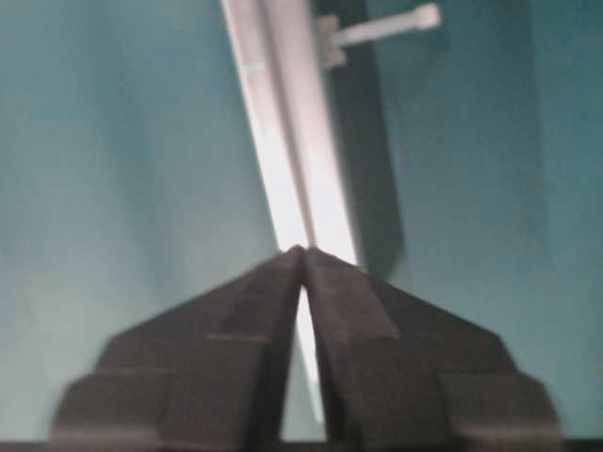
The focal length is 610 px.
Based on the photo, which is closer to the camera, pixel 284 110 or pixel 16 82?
pixel 284 110

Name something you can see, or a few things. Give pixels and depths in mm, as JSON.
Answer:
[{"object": "rail", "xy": [292, 141], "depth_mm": 232}]

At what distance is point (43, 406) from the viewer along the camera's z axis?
34.8 cm

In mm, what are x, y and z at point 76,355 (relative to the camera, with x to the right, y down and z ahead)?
(-121, 66, 334)

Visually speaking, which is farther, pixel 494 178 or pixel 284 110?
pixel 494 178

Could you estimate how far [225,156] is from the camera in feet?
0.955

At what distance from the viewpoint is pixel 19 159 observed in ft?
0.976

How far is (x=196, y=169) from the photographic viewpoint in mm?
294

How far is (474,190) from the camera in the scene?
0.285 metres

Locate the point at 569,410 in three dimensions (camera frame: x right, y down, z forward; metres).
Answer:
(0.142, 0.091, 0.319)

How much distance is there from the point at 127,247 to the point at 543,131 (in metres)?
0.206

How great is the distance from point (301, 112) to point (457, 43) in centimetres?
8.5

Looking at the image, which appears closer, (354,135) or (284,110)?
(284,110)

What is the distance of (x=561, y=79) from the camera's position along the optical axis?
26.4 centimetres

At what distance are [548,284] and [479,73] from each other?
4.24 inches

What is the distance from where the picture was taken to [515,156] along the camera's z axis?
0.912 feet

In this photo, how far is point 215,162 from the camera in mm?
292

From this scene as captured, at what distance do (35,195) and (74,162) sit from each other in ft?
0.091
